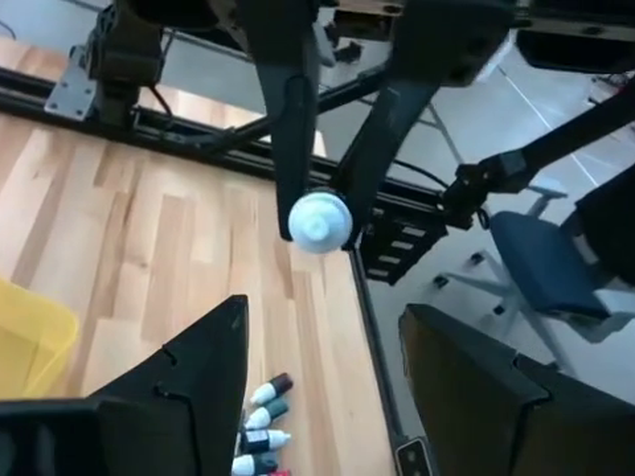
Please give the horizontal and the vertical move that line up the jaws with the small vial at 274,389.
The offset is 2.8 cm to the left and 23.4 cm down.

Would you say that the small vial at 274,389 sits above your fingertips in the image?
No.

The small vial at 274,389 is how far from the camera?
Approximately 43.6 cm.

